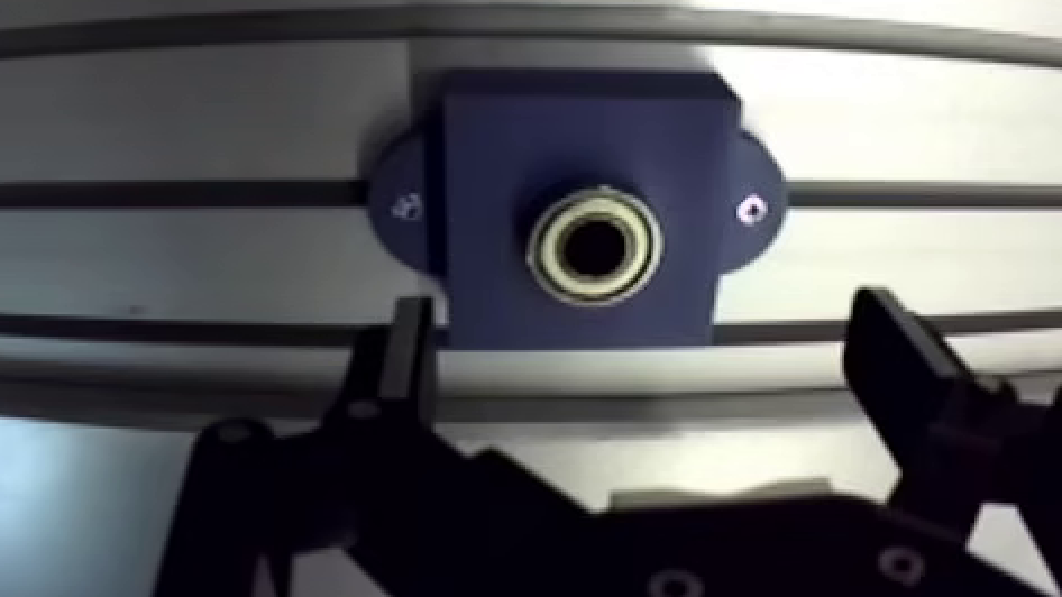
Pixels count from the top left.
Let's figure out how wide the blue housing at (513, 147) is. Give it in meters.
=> 0.077 meters
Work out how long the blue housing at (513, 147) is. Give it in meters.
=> 0.118 meters
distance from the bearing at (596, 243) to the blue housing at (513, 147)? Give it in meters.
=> 0.033 meters
